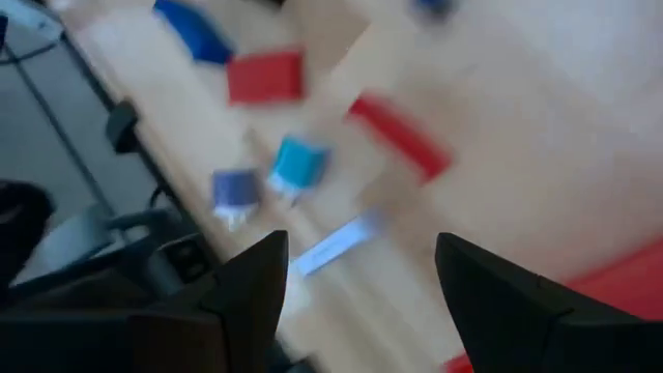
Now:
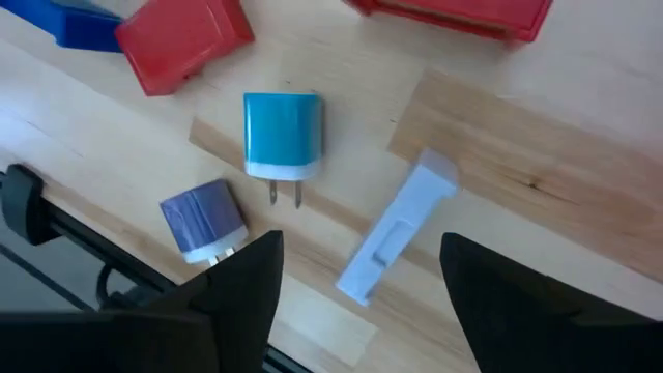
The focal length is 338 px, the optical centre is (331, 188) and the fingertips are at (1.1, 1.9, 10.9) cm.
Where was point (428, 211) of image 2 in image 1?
[349, 246]
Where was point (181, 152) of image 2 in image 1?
[234, 143]
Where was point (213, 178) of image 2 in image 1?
[249, 166]
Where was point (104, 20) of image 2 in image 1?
[222, 48]
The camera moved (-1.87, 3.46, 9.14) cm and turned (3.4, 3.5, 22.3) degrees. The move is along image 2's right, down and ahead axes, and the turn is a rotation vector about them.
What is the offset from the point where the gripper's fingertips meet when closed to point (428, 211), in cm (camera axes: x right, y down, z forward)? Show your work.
In image 1: (349, 246)
Lens distortion: small
With the camera's turn undone = (349, 246) rotated by (-3.4, -3.5, -22.3) degrees = (354, 259)
Shift in x = 354 - 428 = -74 px
Pixels from centre = 354 - 331 = 23 px
Depth = (focal length * move right - pixels from centre * move ahead) / shift = (338 * (-1.87) - 23 * 9.14) / (-74) = (-632.06 - 210.22) / (-74) = -842.28 / (-74) = 11.4 cm
Right of the camera = (x - centre x) * depth / focal length = (428 - 331) * 11.4 / 338 = 3.3 cm
Down from the camera = (y - centre y) * depth / focal length = (211 - 188) * 11.4 / 338 = 0.8 cm
Offset = (right, down, depth) - fingertips = (3.3, 0.8, 11.4) - (1.1, 1.9, 10.9) = (2.2, -1.1, 0.5) cm
Would closing now pinch that exact spot? maybe
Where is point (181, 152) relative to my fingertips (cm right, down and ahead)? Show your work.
In image 1: (234, 143)
Lens distortion: small
With the camera's turn undone = (234, 143) rotated by (-3.4, -3.5, -22.3) degrees = (206, 207)
Shift in y = 207 - 152 = 55 px
Pixels from centre = 207 - 188 = 19 px
Depth = (focal length * move down - pixels from centre * move ahead) / shift = (338 * 3.46 - 19 * 9.14) / 55 = (1169.48 - 173.66) / 55 = 995.82 / 55 = 18.1 cm
Right of the camera = (x - centre x) * depth / focal length = (181 - 331) * 18.1 / 338 = -8.0 cm
Down from the camera = (y - centre y) * depth / focal length = (152 - 188) * 18.1 / 338 = -1.9 cm
Offset = (right, down, depth) - fingertips = (-8.0, -1.9, 18.1) - (1.1, 1.9, 10.9) = (-9.1, -3.8, 7.2) cm
Would closing now pinch that exact spot? no
